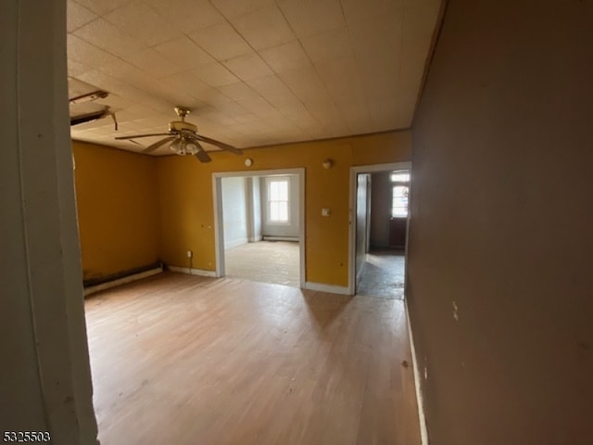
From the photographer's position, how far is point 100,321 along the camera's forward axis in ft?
9.76

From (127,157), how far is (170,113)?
2.43 meters

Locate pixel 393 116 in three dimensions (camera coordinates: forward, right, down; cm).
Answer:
(272, 104, -114)

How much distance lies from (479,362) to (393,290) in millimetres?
3384

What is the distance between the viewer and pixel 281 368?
2.14 metres

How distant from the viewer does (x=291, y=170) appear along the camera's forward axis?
3.94 metres

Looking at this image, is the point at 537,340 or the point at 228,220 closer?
the point at 537,340

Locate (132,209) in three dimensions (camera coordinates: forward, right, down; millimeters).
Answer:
(4527, -2946, -241)

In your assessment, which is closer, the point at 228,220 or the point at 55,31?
the point at 55,31

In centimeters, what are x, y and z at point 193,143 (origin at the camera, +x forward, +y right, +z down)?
(246, -100, -77)

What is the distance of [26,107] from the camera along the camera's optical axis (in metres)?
0.38

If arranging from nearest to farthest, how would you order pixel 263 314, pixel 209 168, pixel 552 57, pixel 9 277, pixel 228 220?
pixel 9 277 → pixel 552 57 → pixel 263 314 → pixel 209 168 → pixel 228 220

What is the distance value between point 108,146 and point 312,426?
184 inches

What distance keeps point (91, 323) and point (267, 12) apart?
3538 mm

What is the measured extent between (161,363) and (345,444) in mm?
1629

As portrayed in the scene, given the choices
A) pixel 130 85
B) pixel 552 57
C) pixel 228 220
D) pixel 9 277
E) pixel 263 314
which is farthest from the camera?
pixel 228 220

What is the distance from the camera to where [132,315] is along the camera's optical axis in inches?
123

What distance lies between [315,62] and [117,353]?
2973 mm

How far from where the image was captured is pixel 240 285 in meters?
4.29

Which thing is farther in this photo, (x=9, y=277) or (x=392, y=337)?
(x=392, y=337)

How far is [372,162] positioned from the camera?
3404 mm

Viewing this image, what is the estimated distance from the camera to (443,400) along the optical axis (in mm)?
1122

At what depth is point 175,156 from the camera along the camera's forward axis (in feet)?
15.7
